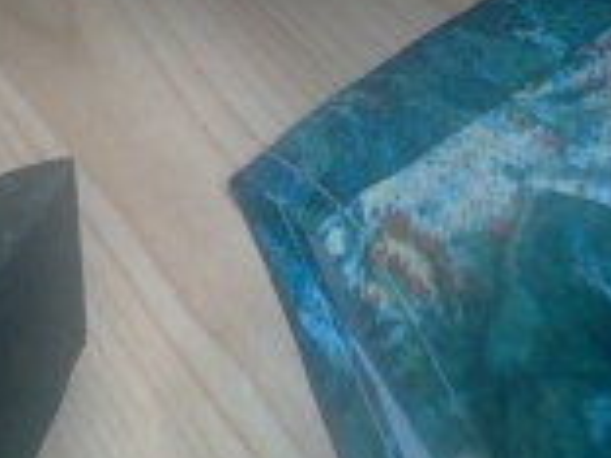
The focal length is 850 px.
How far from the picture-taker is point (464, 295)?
12.0 centimetres

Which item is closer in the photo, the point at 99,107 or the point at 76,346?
the point at 76,346

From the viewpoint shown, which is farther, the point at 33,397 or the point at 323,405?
the point at 323,405

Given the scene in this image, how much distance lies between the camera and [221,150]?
0.447ft

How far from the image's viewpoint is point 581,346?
0.095 m

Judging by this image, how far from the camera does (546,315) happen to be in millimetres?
109

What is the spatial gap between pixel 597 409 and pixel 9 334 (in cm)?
6.0

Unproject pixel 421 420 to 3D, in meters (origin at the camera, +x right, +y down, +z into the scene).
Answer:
(0.015, 0.025, 0.115)

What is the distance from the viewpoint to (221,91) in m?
0.142

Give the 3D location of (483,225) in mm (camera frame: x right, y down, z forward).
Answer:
(25, -1, 123)

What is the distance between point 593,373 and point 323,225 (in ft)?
0.154

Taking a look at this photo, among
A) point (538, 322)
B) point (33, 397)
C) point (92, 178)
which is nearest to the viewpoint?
point (33, 397)

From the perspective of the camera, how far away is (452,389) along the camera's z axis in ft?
0.379

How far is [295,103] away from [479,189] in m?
0.034

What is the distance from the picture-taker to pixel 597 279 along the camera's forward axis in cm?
10.1

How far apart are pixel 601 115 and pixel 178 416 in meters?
0.076

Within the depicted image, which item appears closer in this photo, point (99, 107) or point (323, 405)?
point (323, 405)

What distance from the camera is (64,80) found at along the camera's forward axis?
0.473ft

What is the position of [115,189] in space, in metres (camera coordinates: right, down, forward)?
(-0.030, -0.006, 0.134)

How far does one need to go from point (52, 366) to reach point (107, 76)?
6.5 cm

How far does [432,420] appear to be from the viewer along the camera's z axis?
114 millimetres

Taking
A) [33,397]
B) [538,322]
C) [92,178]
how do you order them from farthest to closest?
[92,178] → [538,322] → [33,397]

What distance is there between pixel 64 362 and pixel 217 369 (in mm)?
21
